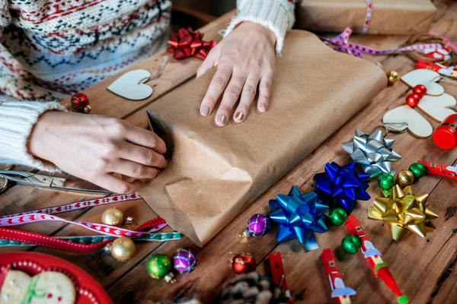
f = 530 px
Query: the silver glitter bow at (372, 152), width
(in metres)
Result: 0.077
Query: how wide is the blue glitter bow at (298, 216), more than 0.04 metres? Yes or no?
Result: yes
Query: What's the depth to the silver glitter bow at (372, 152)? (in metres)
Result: 0.737
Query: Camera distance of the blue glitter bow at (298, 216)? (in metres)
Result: 0.655
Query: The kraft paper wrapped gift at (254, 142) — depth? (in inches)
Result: 28.3
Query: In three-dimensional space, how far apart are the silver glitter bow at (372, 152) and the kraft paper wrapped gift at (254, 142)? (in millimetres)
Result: 168
